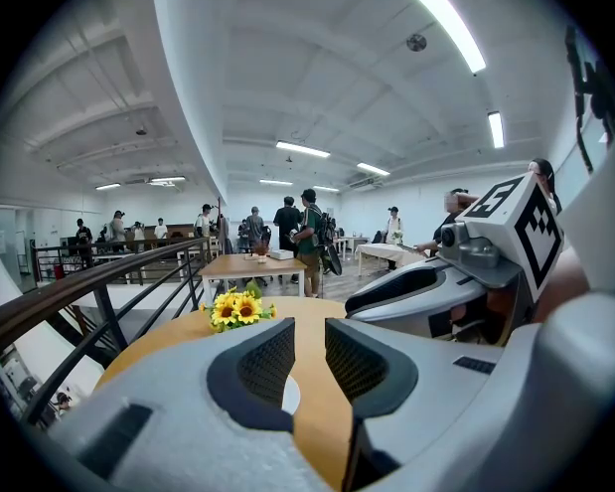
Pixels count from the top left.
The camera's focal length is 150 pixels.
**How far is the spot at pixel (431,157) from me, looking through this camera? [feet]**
around 10.5 ft

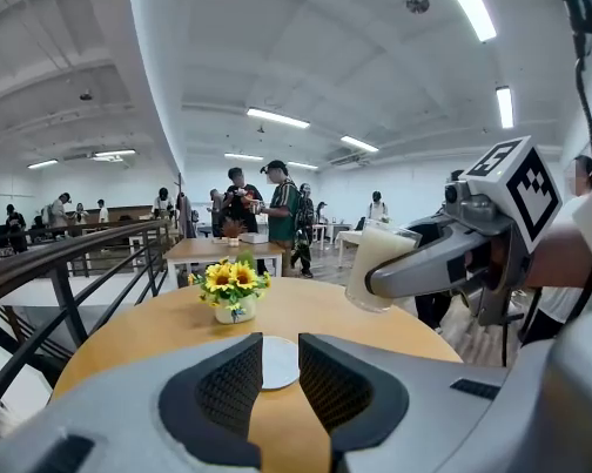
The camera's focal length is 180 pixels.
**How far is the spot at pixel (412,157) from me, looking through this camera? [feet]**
around 14.5 ft

